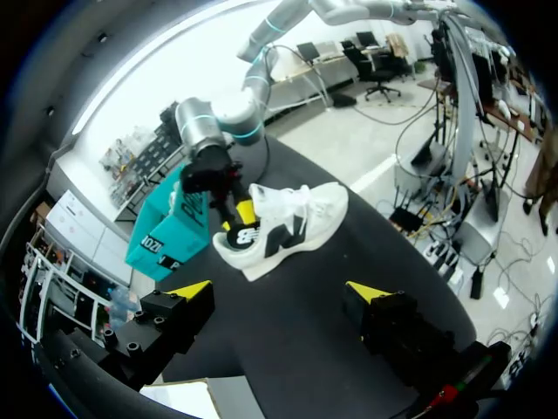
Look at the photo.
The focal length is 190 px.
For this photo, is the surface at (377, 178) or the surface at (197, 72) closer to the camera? The surface at (377, 178)
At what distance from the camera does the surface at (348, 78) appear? 300 cm
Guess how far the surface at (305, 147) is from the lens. 214 cm
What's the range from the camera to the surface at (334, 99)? 248 cm
